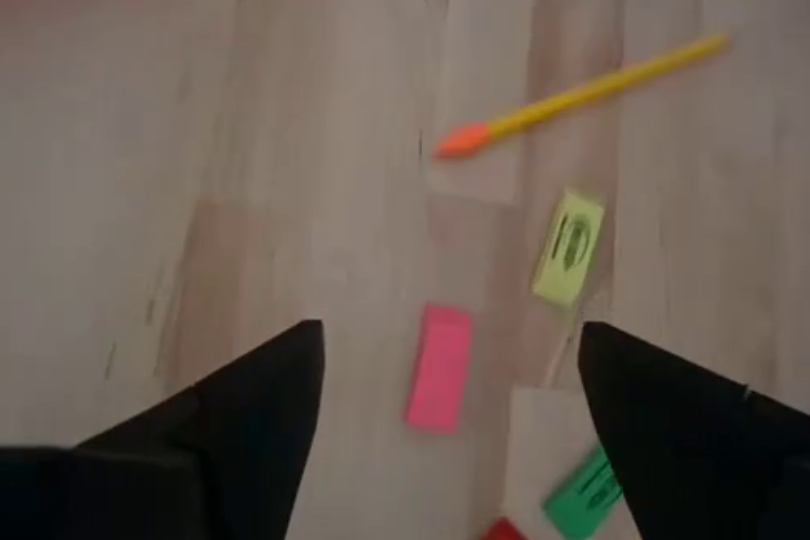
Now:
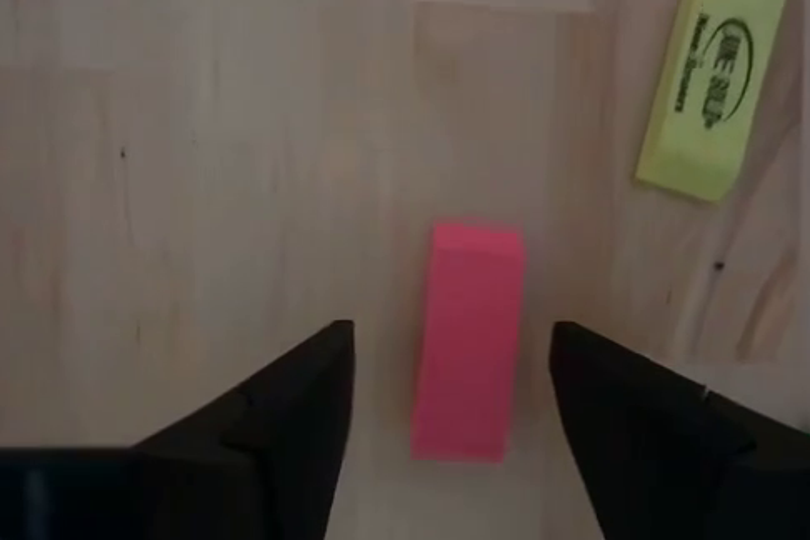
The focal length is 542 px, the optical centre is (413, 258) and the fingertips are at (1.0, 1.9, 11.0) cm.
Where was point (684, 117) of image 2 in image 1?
[555, 262]
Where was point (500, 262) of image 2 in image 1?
[462, 329]
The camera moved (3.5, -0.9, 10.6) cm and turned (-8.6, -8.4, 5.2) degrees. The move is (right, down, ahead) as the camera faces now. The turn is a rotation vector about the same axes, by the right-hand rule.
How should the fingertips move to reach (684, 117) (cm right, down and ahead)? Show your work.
Same point in image 1: (555, 262)
Lens distortion: small
Without the rotation = (555, 262) rotated by (8.6, 8.4, -5.2) degrees = (642, 161)
Disparity in y = 161 − 117 = 44 px
Pixels from centre = 161 − 258 = -97 px
Depth = (focal length × move down − pixels from centre × move ahead) / disparity = (542 × (-0.9) − (-97) × 10.6) / 44 = (-487.8 − (-1028.2)) / 44 = 540.4 / 44 = 12.3 cm
Right of the camera = (x − centre x) × depth / focal length = (684 − 413) × 12.3 / 542 = 6.2 cm
Down from the camera = (y − centre y) × depth / focal length = (117 − 258) × 12.3 / 542 = -3.2 cm
From the fingertips = (right, down, depth) − fingertips = (6.2, -3.2, 12.3) − (1.0, 1.9, 11.0) = (5.2, -5.1, 1.3) cm
Would closing now pinch that exact spot? no
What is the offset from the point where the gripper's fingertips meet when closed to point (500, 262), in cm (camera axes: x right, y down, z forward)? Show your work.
Same point in image 1: (462, 329)
Lens distortion: small
Without the rotation = (462, 329) rotated by (8.6, 8.4, -5.2) degrees = (546, 239)
Disparity in x = 546 − 500 = 46 px
Pixels from centre = 546 − 413 = 133 px
Depth = (focal length × move right − pixels from centre × move ahead) / disparity = (542 × 3.5 − 133 × 10.6) / 46 = (1897 − 1409.8) / 46 = 487.2 / 46 = 10.6 cm
Right of the camera = (x − centre x) × depth / focal length = (500 − 413) × 10.6 / 542 = 1.7 cm
Down from the camera = (y − centre y) × depth / focal length = (262 − 258) × 10.6 / 542 = 0.1 cm
From the fingertips = (right, down, depth) − fingertips = (1.7, 0.1, 10.6) − (1.0, 1.9, 11.0) = (0.7, -1.8, -0.4) cm
Would closing now pinch that exact spot? maybe
